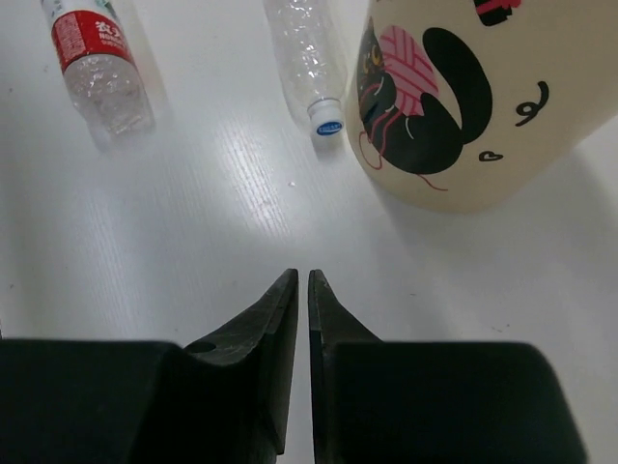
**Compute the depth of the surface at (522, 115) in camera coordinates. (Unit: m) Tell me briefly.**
Somewhere near 0.217 meters.

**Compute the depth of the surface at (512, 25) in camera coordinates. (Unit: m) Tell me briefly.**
Somewhere near 0.174 meters.

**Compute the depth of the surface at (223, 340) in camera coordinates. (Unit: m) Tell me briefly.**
Somewhere near 0.081 meters.

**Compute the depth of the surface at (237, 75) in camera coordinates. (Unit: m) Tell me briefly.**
Somewhere near 0.401 meters.

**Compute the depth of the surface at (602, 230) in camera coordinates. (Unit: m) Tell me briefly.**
Somewhere near 0.369 meters.

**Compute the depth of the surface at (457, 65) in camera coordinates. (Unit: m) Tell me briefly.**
Somewhere near 0.210 meters.

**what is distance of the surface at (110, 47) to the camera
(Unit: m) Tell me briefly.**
Its depth is about 0.340 meters.

